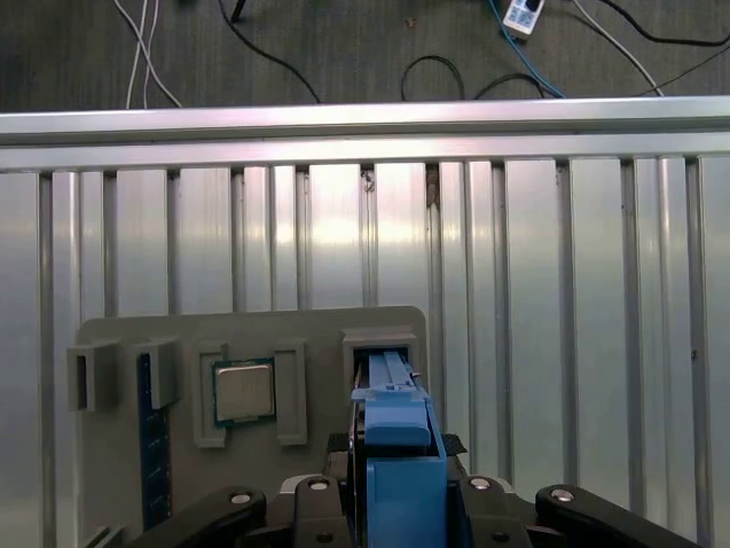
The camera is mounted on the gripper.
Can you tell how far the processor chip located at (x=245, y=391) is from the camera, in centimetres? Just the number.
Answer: 25.8
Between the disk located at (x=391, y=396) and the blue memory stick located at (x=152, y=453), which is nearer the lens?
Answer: disk
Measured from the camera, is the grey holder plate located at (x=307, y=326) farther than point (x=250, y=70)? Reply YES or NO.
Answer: NO.
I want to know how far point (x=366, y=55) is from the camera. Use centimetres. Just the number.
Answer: 113.6
